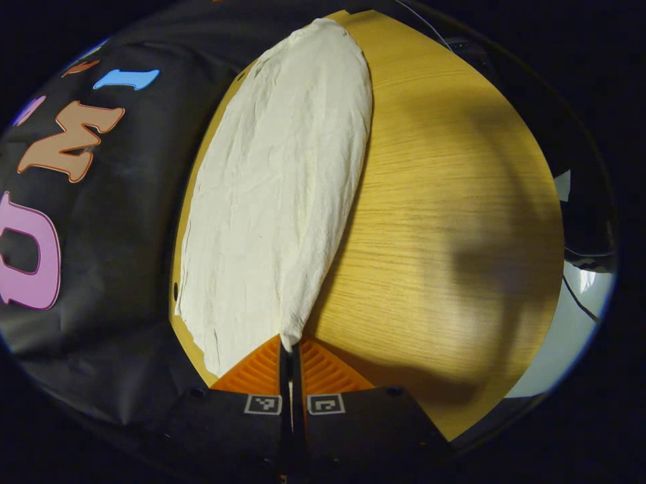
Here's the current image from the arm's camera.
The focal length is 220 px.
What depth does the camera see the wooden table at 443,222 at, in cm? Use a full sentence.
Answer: The wooden table at 443,222 appears at a camera distance of 9.0 centimeters.
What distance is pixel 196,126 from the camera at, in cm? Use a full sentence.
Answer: The camera sees pixel 196,126 at a depth of 56.1 centimeters.
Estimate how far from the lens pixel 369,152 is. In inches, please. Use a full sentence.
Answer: Relative to the camera, pixel 369,152 sits at a depth of 4.7 inches.
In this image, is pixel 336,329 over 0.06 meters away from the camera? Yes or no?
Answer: Yes.
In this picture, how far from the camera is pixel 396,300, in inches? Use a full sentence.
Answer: Pixel 396,300 has a depth from the camera of 4.0 inches.
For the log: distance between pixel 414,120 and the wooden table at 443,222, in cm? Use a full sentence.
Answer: Going straight from pixel 414,120 to the wooden table at 443,222 covers 7.0 centimeters.
